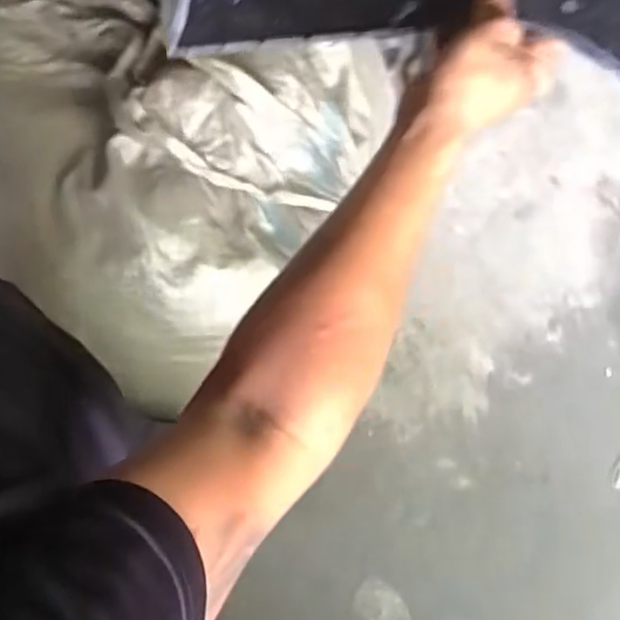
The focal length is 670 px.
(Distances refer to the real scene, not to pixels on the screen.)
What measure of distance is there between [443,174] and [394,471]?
1.080 meters

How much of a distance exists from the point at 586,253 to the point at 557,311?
0.522 ft

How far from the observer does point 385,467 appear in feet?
4.698

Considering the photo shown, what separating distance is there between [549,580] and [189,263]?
0.983m

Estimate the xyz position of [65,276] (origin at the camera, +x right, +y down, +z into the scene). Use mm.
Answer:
(-331, -41, 865)

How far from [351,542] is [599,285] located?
0.806m

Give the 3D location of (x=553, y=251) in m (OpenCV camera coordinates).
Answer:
(0.533, -0.114, 1.652)

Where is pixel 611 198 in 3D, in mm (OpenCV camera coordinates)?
(663, -232, 1696)

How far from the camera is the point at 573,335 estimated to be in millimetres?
1586

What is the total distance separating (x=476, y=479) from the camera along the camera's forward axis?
142.1cm

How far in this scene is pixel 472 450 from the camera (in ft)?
4.682

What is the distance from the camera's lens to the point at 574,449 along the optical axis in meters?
1.482

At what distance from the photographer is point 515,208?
1.671m

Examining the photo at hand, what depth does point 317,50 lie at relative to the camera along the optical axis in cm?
109.0

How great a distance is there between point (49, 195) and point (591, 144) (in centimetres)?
130.2

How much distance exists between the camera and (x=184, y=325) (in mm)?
894

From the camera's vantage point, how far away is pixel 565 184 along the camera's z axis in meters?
1.702
